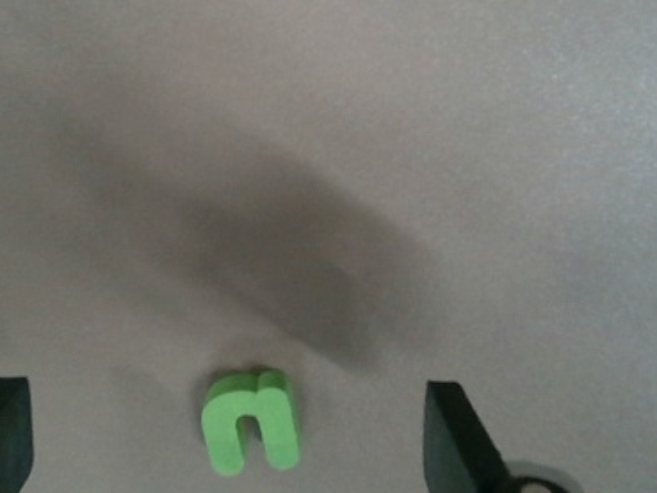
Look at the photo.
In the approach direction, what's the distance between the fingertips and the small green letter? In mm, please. Roughly 5mm.
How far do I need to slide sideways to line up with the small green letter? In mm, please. I'd say 8mm right.
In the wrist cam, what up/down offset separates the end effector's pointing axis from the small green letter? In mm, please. Just 4mm up.
